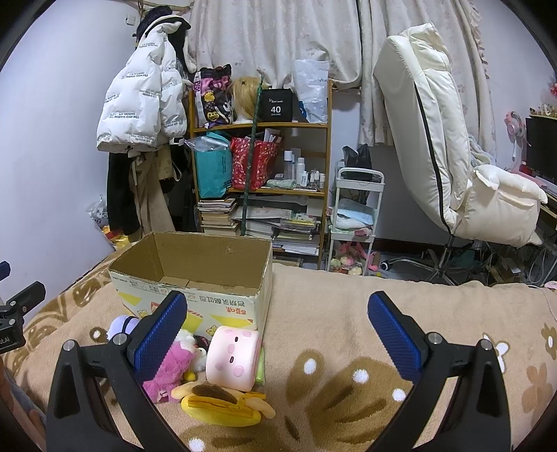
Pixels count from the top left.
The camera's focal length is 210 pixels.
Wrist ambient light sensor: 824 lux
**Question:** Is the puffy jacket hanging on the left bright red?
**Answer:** No, it's white.

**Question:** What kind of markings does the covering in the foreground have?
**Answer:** It has brown patches and pale, paw-like spots on a beige background.

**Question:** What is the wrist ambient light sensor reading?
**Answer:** The wrist ambient light sensor reads 824 lux.

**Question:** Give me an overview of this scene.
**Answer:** This is a cluttered room where an open box and some toys rest on a soft covering in the foreground. Behind them are crowded shelves, a small rack, hanging clothes and long curtains. Dark gripper parts reach in from the lower edge.

**Question:** how much behind the soft toys near x=195, y=362 is the open cardboard box near x=195, y=274
A rough figure will do.
**Answer:** 179 mm

